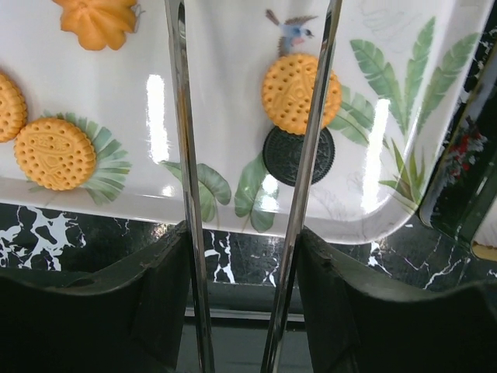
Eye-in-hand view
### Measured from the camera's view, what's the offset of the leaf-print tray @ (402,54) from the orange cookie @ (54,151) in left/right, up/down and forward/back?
right 22.0 centimeters / up 6.2 centimeters / forward 0.2 centimeters

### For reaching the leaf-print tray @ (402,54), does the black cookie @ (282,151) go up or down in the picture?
up

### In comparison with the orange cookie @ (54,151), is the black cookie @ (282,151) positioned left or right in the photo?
right

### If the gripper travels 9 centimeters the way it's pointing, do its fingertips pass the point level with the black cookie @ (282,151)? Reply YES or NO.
YES

